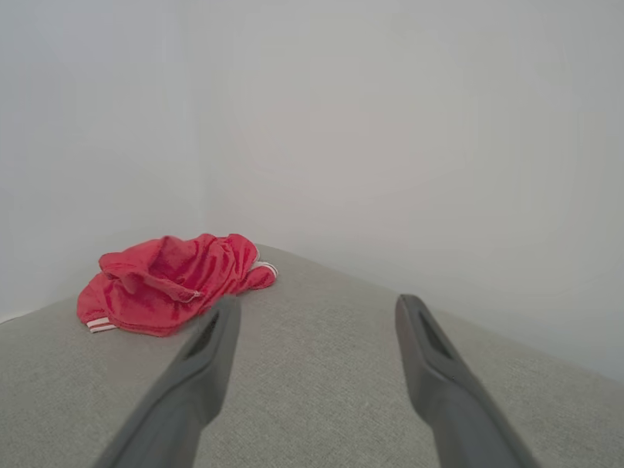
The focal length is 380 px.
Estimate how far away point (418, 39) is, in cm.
49.0
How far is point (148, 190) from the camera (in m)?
0.94
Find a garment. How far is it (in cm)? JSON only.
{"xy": [160, 281], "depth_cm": 37.4}
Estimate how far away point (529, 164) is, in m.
0.46
